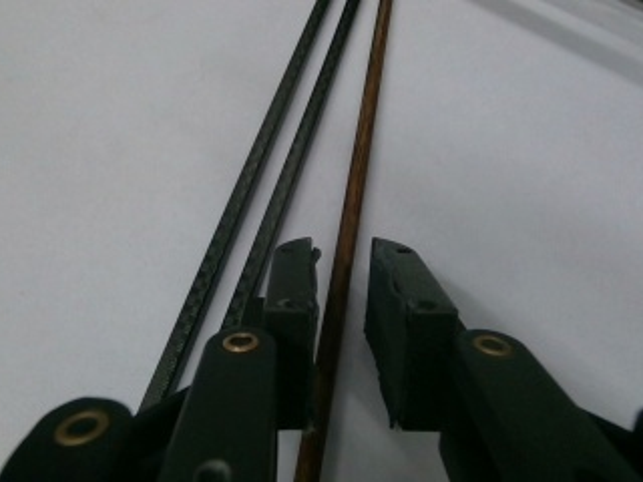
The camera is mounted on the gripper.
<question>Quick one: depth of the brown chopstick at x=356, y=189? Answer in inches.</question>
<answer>5.1 inches</answer>
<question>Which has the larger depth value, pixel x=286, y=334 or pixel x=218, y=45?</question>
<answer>Pixel x=218, y=45</answer>
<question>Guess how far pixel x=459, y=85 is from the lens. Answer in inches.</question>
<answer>5.6 inches</answer>
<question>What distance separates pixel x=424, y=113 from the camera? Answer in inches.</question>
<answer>5.5 inches</answer>
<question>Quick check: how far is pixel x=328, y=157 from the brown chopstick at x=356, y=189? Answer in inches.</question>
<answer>0.6 inches</answer>
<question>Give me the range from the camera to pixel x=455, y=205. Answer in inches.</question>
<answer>5.0 inches</answer>
